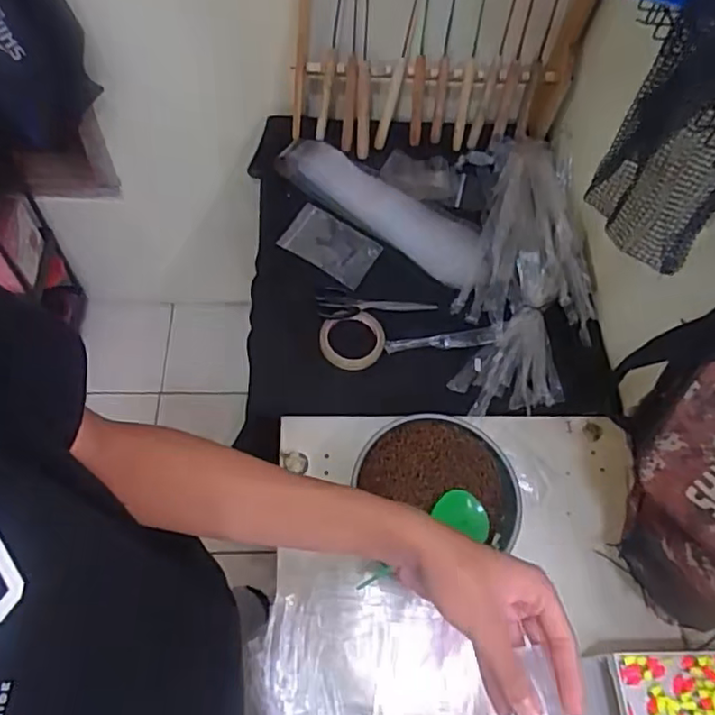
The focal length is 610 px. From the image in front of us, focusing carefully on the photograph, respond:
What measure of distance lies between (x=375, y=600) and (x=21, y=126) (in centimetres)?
106.1

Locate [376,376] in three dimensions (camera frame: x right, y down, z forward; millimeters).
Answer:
(26, 22, 879)

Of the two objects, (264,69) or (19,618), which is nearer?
(19,618)

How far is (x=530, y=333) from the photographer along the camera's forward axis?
0.912m

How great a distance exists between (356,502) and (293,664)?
356mm

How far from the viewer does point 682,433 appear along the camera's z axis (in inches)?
19.81

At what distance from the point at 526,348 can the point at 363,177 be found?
39.8 centimetres

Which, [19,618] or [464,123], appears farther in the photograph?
[464,123]

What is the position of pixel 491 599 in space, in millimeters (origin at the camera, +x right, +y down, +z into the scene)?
(87, 156, 417)

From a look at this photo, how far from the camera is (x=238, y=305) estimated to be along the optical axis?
1.601 meters

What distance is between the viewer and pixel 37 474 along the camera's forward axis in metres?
0.327

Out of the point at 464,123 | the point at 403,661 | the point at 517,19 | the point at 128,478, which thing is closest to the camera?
the point at 128,478

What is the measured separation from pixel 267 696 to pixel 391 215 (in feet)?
2.294

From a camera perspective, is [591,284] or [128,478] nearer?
[128,478]

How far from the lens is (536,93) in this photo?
1.053 meters

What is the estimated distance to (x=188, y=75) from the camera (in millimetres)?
1075

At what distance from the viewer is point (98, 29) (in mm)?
1025

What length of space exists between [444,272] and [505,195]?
0.616 feet

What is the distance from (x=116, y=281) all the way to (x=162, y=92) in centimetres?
55.9

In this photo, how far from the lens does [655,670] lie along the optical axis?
2.216 ft

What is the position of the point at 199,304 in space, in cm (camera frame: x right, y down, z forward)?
(-42.1, -14.9, 159.2)

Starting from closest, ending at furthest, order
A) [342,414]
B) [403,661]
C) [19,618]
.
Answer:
[19,618]
[403,661]
[342,414]

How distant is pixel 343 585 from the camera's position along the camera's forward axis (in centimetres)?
73.3
